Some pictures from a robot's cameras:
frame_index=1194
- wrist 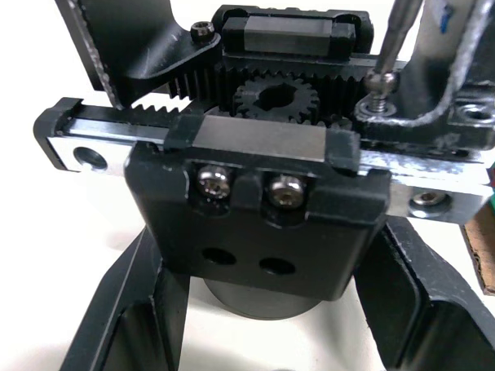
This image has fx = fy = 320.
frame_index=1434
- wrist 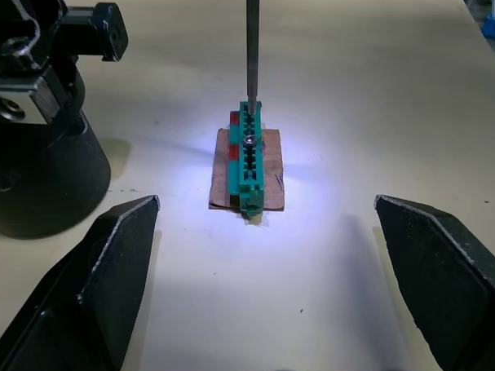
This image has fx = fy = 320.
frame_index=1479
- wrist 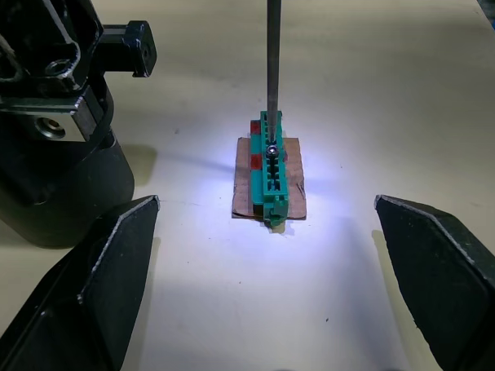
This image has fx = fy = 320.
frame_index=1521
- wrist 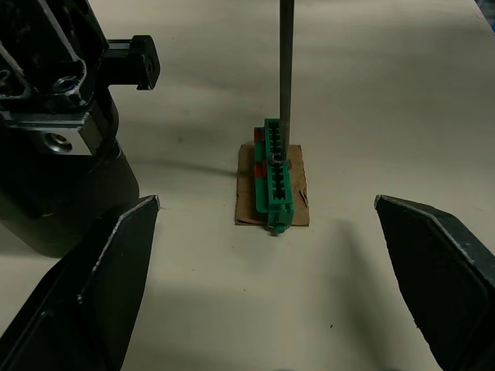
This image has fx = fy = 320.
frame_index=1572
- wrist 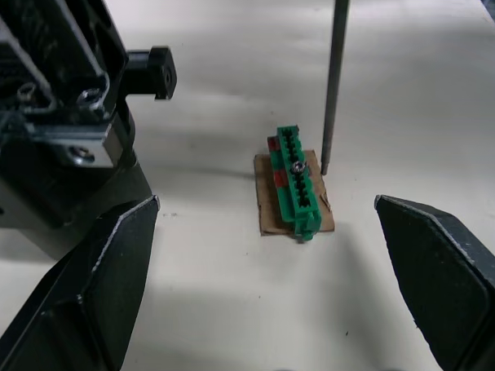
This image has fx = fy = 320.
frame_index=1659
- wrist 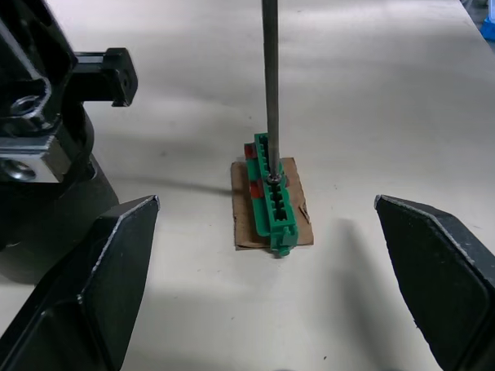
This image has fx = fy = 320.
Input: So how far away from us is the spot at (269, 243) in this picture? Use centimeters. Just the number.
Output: 10.7
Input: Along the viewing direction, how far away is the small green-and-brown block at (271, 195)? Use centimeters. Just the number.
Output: 10.6
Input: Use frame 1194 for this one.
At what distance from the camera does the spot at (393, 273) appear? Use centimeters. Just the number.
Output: 6.5
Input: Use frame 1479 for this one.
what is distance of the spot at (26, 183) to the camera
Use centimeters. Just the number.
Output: 7.4
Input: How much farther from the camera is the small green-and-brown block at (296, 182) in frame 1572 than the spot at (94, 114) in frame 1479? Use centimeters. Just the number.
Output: 4.0
